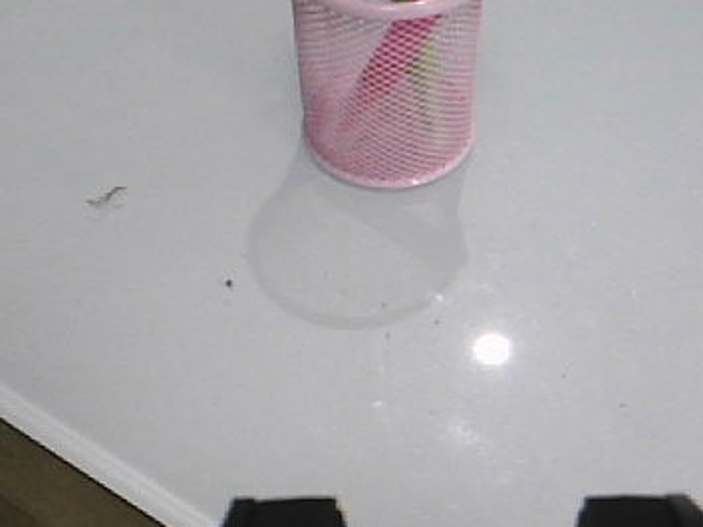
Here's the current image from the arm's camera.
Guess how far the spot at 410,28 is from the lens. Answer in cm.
~37.9 cm

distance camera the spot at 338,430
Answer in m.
~0.371 m

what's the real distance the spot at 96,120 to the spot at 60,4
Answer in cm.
~9.3 cm

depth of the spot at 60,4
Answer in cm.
~54.0 cm

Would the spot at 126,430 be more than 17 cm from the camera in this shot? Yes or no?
Yes

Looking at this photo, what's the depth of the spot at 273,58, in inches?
~20.1 in

